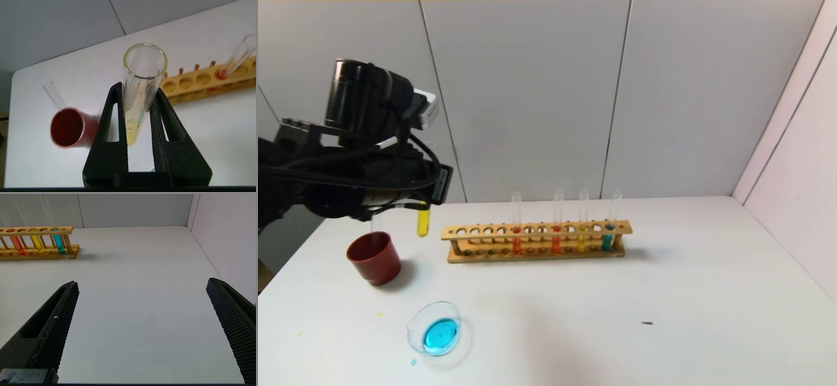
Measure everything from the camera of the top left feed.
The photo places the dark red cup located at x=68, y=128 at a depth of 40.3 cm.
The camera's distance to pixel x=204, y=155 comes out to 35.1 cm.
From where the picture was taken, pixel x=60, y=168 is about 41.8 cm away.
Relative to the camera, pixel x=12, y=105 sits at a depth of 51.7 cm.
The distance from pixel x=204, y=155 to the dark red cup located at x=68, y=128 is 30.3 cm.
